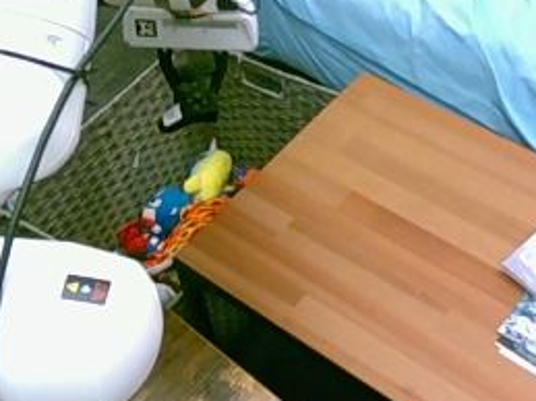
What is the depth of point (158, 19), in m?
1.195
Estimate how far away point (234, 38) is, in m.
1.214
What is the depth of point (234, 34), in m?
1.209
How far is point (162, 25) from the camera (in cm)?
120.2
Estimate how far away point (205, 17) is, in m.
1.188
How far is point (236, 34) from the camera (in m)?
1.209
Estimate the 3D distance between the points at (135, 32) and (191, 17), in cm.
9.5
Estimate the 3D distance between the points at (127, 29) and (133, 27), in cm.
1.0
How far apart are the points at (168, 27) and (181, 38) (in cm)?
2.4
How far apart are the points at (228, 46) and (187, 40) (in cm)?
6.2
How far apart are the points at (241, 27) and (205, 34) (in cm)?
5.4
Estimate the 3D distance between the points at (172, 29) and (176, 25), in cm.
0.9
